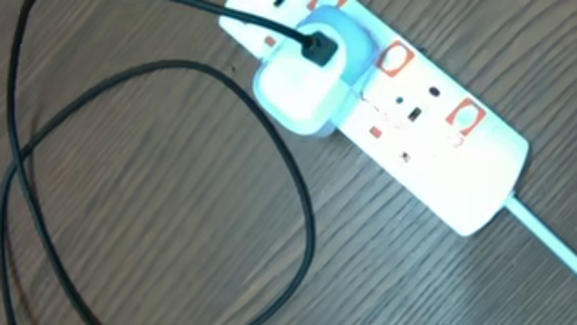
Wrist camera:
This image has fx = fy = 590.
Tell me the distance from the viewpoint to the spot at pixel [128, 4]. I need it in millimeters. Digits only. 437
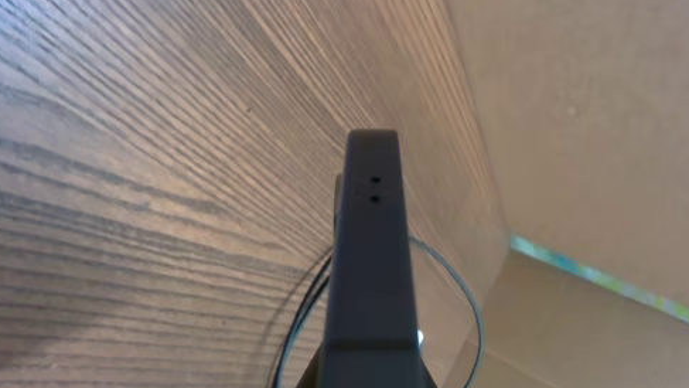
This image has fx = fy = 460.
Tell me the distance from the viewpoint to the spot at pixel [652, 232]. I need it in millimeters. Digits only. 570
